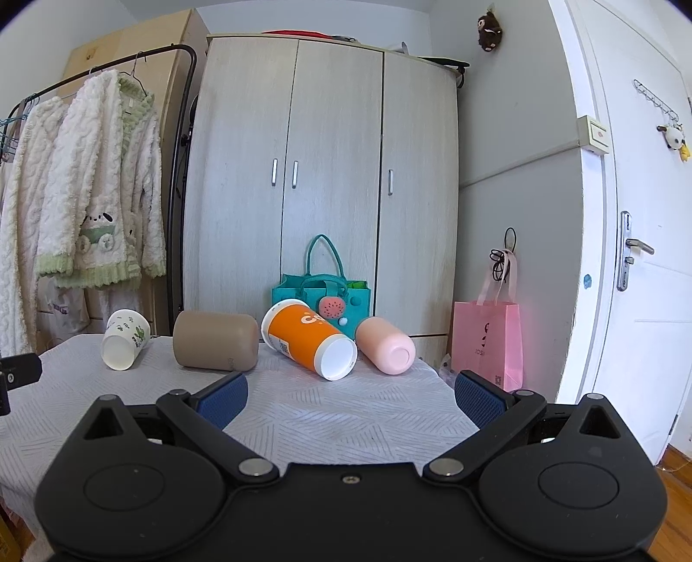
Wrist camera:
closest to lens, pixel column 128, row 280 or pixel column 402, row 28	Pixel column 128, row 280.
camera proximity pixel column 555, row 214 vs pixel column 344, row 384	Pixel column 344, row 384.
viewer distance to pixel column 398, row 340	0.420 m.
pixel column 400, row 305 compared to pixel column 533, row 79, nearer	Pixel column 533, row 79.
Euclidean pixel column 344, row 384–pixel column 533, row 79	1.054 m.
